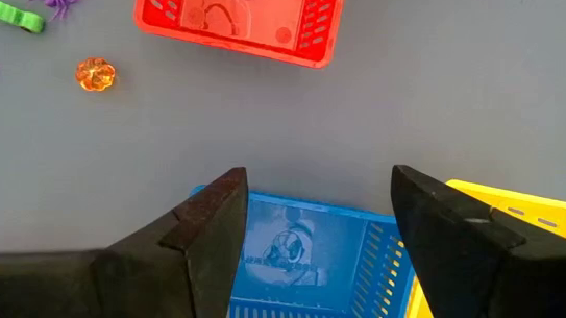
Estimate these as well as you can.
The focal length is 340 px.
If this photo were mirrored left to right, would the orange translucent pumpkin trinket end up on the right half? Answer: Yes
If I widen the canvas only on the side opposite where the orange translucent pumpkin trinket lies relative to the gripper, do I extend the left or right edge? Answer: Right
